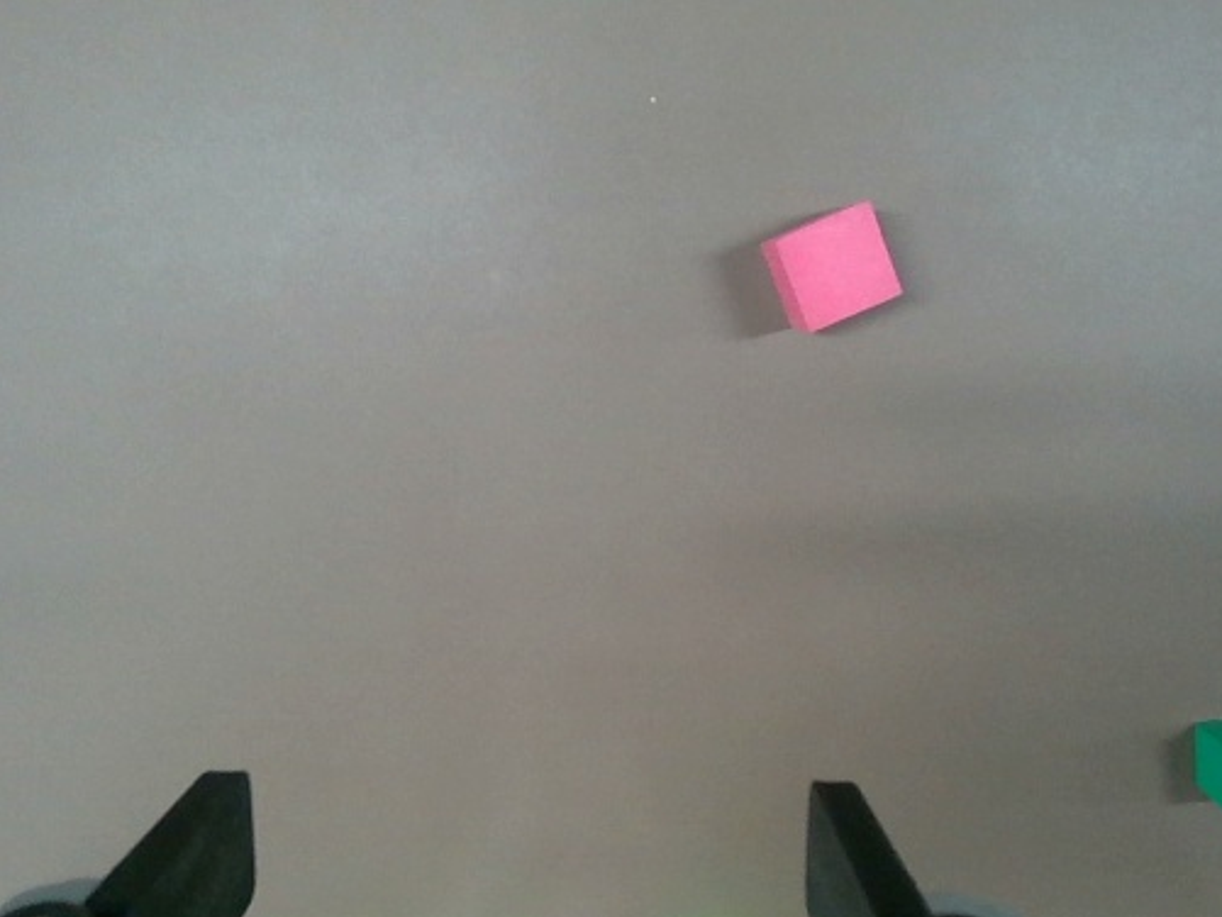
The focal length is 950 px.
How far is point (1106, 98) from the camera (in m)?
0.59
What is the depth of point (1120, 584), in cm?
65.0
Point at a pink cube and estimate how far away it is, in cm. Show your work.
Location: (835, 271)
Edges: (779, 289), (886, 248)
Size in pixels = √((886 - 779)² + (289 - 248)²) = 115 px
Physical size ≈ 6.6 cm
Depth = focal length × physical size / size in pixels = 950 × 6.6 / 115 = 54.5 cm
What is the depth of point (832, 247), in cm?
56.0
